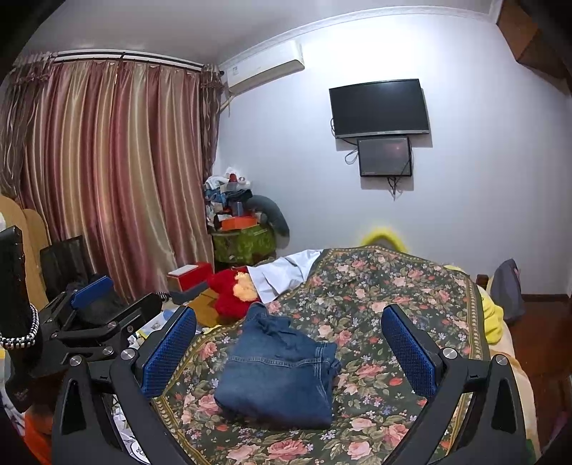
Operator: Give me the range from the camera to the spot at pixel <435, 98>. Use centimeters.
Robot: about 108.1 cm
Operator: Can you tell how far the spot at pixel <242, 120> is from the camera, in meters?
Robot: about 2.005 m
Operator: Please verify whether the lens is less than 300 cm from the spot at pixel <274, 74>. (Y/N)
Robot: Y
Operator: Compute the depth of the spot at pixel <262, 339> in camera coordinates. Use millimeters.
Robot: about 482 mm
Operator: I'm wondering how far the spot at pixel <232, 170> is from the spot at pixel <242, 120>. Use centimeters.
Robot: about 56.6 cm
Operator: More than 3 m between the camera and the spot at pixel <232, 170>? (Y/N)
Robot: N
